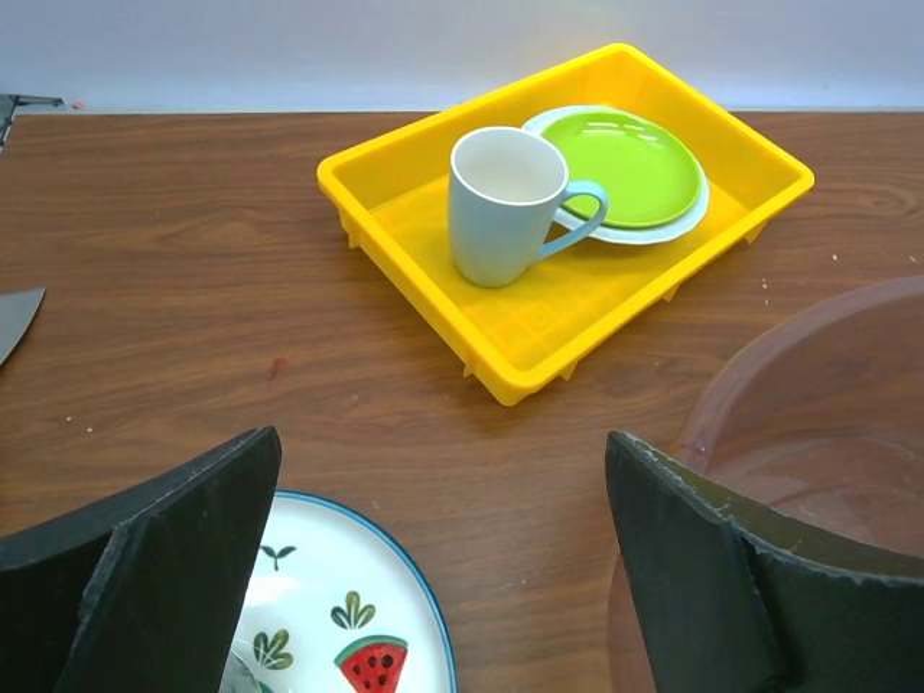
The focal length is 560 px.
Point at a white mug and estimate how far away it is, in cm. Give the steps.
Pixel: (508, 179)
Endpoints: (470, 131), (547, 256)
Span in pixels = √((547 − 470)² + (256 − 131)²) = 147 px
True span ≈ 11.2 cm
Distance = focal length × true span / span in pixels = 560 × 11.2 / 147 = 42.7 cm
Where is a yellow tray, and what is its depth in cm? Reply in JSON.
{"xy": [517, 335], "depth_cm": 44.2}
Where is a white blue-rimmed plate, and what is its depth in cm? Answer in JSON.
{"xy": [341, 617], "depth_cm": 28.6}
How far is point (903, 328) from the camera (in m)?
0.32
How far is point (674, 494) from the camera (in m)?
0.10
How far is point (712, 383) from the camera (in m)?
0.26
